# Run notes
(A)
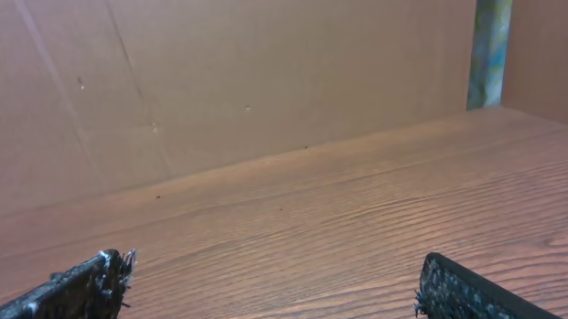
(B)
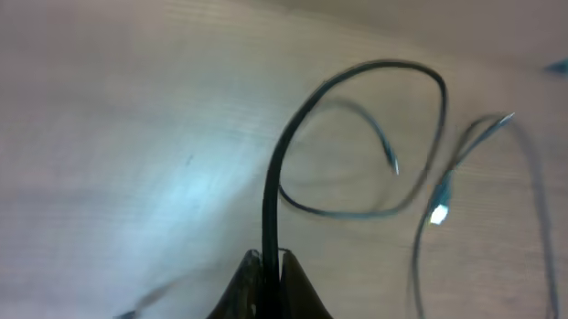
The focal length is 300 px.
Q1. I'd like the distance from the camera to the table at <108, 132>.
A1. 30.5 centimeters

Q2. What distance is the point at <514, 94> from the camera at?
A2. 40.0 centimeters

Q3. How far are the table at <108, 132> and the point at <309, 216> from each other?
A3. 23.3 centimeters

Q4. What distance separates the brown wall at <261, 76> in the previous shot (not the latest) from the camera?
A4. 58.4 centimeters

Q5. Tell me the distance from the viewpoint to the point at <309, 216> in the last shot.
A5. 33.3 centimeters

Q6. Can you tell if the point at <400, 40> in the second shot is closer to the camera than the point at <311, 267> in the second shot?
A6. Nope

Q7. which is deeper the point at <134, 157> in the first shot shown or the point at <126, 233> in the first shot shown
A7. The point at <134, 157> in the first shot shown

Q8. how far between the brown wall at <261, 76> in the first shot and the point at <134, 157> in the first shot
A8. 31.4 centimeters

